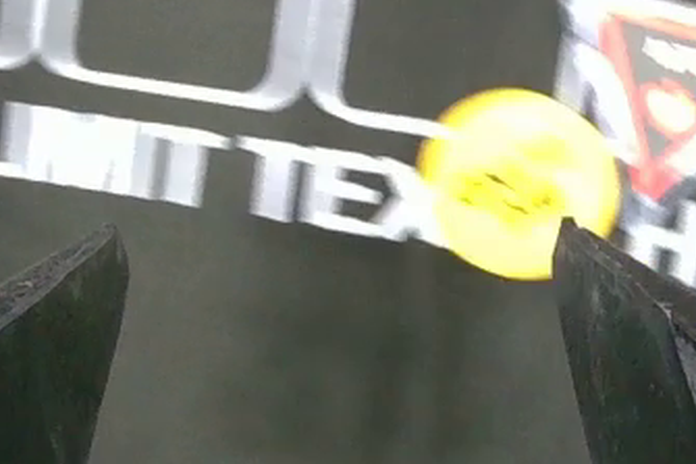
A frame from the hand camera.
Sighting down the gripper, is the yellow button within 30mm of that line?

nope

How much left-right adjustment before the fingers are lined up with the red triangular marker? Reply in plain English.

Roughly 94mm to the right.

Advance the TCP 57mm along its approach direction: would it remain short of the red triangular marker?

yep

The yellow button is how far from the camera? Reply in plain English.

Around 227mm.

